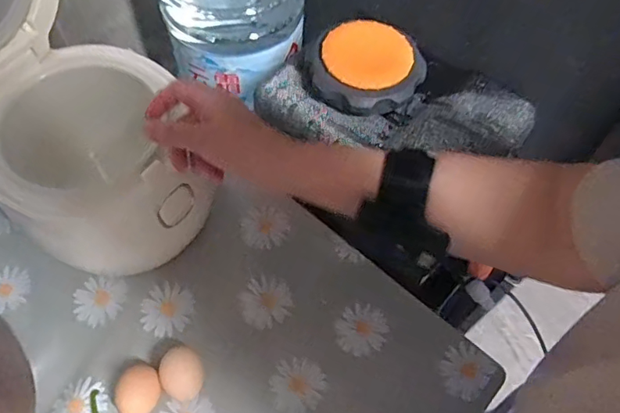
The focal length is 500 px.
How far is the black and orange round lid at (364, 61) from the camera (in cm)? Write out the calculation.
Edge pixels: (303, 67), (426, 67)
Physical span ≈ 12.9 cm
Span in pixels = 426 − 303 = 123 px
Distance from the camera = focal length × physical span / span in pixels = 500 × 12.9 / 123 = 52.4 cm
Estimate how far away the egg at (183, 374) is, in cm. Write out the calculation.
Edge pixels: (181, 346), (181, 402)
Physical span ≈ 5.8 cm
Span in pixels = 402 − 346 = 56 px
Distance from the camera = focal length × physical span / span in pixels = 500 × 5.8 / 56 = 51.8 cm
